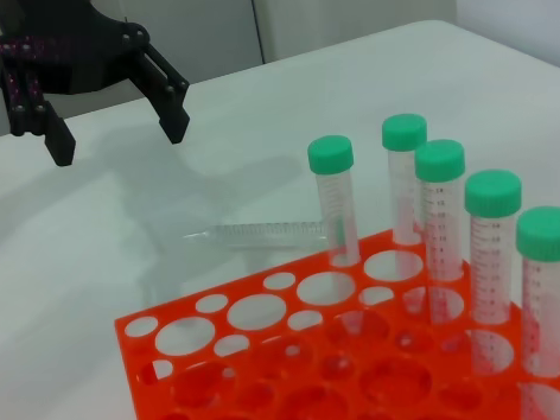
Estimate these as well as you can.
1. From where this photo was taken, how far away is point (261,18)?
Approximately 2.013 meters.
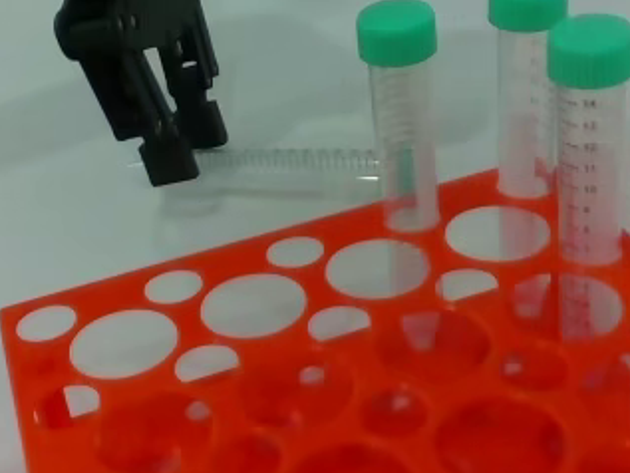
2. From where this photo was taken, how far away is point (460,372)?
Approximately 0.329 meters.
